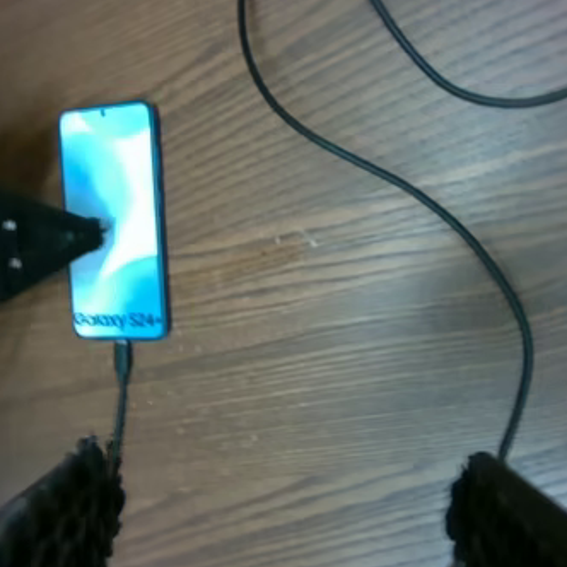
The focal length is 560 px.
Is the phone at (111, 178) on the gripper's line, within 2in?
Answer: No.
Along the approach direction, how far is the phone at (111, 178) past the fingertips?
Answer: Approximately 29.1cm.
